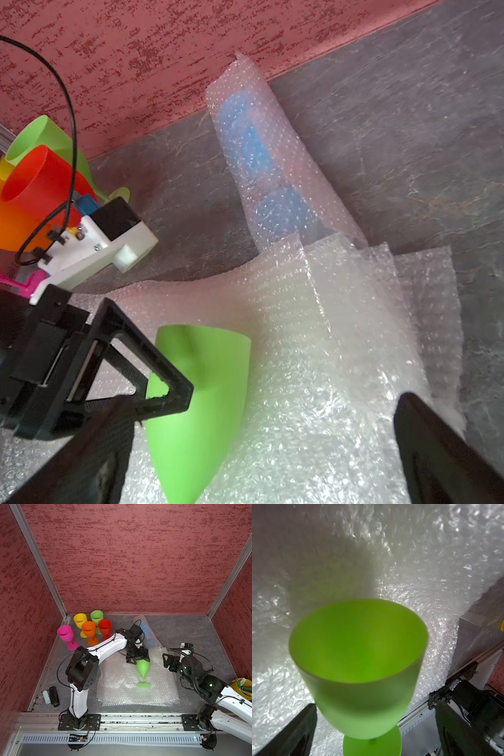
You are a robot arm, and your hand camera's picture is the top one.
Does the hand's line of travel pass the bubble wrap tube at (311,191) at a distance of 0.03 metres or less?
No.
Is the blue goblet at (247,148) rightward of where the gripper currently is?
No.
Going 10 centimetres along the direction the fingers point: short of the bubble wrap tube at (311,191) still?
Yes.
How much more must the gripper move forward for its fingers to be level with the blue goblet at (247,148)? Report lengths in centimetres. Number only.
28.4
